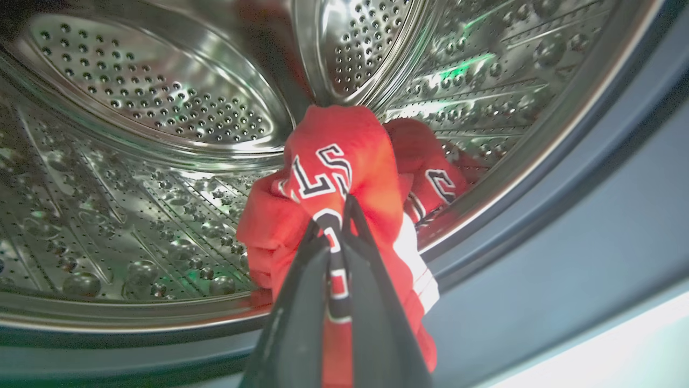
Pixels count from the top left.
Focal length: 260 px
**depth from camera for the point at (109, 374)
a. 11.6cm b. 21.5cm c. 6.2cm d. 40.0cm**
a. 11.6cm

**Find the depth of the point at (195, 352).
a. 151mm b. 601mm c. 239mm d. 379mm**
a. 151mm

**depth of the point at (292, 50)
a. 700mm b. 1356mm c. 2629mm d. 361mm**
d. 361mm

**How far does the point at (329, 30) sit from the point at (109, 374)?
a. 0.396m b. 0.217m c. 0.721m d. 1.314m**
a. 0.396m

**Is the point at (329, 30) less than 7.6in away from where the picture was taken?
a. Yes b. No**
b. No

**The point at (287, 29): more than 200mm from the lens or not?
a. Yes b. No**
a. Yes

